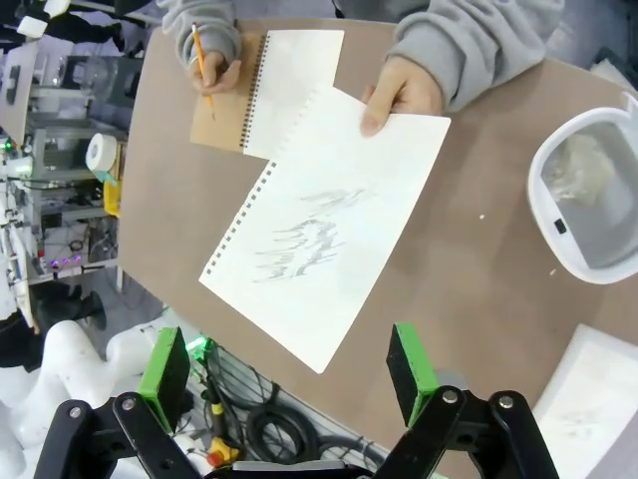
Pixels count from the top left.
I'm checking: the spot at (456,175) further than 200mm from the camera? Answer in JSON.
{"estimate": true}

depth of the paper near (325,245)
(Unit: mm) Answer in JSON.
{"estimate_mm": 280}

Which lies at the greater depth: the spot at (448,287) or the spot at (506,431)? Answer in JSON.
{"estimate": "spot at (448,287)"}

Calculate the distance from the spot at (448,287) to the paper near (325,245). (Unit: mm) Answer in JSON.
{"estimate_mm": 225}

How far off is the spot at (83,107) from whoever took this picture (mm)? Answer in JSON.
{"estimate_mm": 2168}

